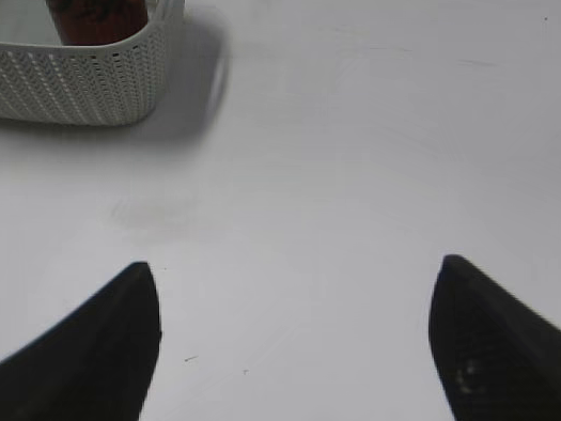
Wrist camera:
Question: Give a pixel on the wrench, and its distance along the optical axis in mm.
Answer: There isn't a wrench in this view.

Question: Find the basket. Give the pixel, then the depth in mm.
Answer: 65,78, 298 mm

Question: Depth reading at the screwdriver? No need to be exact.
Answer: There isn't a screwdriver in this view.

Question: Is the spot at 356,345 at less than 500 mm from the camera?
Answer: yes

